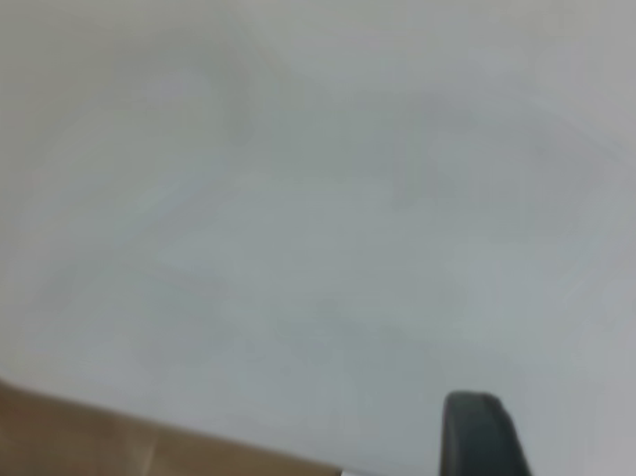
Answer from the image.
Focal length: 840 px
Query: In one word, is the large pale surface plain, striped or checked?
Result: Plain
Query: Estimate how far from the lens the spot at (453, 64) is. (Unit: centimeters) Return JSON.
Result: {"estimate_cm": 45.0}
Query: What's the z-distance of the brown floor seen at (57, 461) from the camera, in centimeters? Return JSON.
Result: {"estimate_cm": 130.0}
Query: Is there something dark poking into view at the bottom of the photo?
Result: Yes, a dark, blurry shape pokes in at the bottom, right of the middle.
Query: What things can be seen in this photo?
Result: A large pale surface, a brown area and a dark gripper finger
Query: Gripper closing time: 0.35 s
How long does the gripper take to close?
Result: The gripper takes 0.35 s to close.
